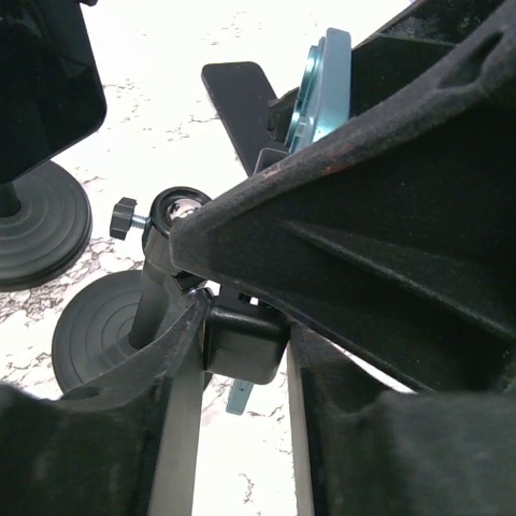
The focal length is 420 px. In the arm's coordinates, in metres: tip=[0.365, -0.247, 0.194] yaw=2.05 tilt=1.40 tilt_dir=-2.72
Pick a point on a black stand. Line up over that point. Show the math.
Black stand: pixel (3, 239)
Where the gripper would land: (248, 316)
Gap right in the image ~ -0.132 m
Gap up in the image ~ 0.099 m
Image right, in the arm's axes = (cos(yaw), sin(yaw)) = (cos(2.05), sin(2.05)) = (-0.461, 0.887)
Image up, in the arm's axes = (-sin(yaw), cos(yaw)) = (-0.887, -0.461)
Move = gap right * image right + gap up * image up = -0.132 * (-0.461, 0.887) + 0.099 * (-0.887, -0.461) = (-0.027, -0.163) m
Target = tip + move = (0.365, -0.247) + (-0.027, -0.163) = (0.338, -0.410) m
Length of the move = sqrt((-0.027)**2 + (-0.163)**2) = 0.165 m
Lined up before moving (within 0.02 m)? 0.165 >= 0.02, so no
